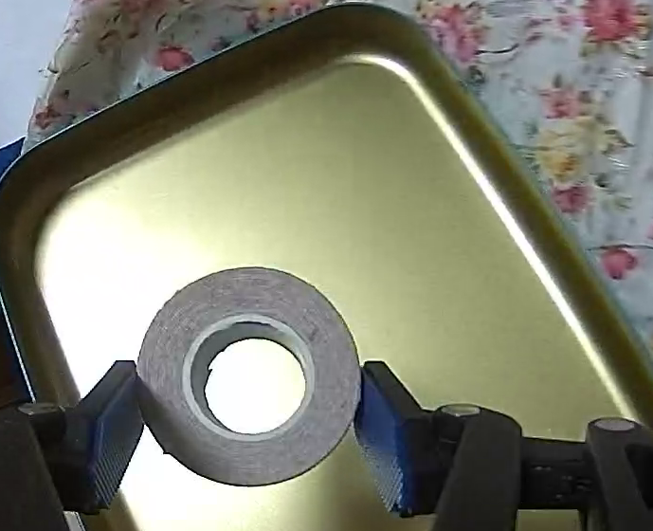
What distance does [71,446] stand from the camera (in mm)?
107

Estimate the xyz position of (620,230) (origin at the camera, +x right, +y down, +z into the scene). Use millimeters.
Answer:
(106, -11, 239)

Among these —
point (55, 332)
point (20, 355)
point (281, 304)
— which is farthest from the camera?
point (55, 332)

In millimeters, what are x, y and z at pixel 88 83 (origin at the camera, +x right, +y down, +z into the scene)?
(-101, -78, 285)

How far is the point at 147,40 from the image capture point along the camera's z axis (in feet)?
0.944

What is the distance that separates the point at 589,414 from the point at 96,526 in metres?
0.184

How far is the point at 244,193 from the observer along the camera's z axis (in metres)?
0.289

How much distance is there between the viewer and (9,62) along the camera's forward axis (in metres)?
0.329

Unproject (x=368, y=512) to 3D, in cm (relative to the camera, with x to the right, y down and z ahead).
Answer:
(1.6, 9.0, 24.8)

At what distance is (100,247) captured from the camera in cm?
28.5

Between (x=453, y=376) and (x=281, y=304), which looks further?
(x=453, y=376)

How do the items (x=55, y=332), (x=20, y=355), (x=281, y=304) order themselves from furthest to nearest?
(x=55, y=332) → (x=20, y=355) → (x=281, y=304)

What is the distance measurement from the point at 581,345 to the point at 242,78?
0.581 ft

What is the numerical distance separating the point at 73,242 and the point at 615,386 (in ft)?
0.742

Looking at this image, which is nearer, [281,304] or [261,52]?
[281,304]

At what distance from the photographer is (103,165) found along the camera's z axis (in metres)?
0.293

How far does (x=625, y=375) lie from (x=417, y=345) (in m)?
0.081

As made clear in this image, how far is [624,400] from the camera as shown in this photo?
0.250 metres

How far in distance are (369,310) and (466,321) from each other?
3.8 cm

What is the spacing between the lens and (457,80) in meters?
0.276

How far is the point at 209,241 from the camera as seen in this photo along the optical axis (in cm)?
28.4

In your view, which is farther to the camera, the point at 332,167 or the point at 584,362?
the point at 332,167

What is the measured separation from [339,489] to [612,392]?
0.356 feet
